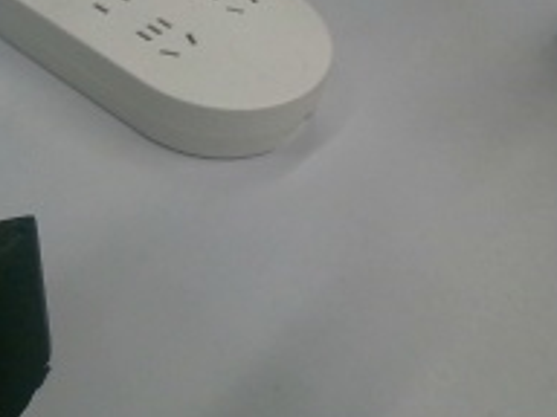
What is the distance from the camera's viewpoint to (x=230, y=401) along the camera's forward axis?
0.681ft

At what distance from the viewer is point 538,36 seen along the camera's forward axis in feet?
1.23

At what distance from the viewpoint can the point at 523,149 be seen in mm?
312

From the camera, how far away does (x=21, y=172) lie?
24.5 centimetres

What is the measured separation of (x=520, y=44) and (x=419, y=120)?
106 mm

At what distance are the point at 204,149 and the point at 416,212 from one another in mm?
95

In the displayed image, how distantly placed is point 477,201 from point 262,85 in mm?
111

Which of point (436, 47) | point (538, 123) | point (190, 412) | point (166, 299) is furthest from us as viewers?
point (436, 47)

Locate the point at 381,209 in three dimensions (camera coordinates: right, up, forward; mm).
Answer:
(44, -1, 269)

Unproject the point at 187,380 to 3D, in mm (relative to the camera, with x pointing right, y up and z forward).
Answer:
(-30, -57, 209)

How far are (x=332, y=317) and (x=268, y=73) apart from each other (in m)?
0.10

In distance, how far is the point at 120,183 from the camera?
25.1 centimetres

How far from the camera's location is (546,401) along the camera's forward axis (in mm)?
230

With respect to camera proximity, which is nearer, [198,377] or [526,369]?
[198,377]

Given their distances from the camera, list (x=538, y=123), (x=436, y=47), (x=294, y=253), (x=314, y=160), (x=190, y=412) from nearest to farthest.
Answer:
1. (x=190, y=412)
2. (x=294, y=253)
3. (x=314, y=160)
4. (x=538, y=123)
5. (x=436, y=47)

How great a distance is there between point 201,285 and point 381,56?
0.560 ft

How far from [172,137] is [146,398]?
105 mm

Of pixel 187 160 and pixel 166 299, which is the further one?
pixel 187 160

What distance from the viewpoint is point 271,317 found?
0.749 feet

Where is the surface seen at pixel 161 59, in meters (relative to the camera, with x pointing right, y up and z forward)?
(-0.047, 0.060, 0.252)

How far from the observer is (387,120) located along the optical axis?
0.998ft

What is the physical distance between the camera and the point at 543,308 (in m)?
0.26
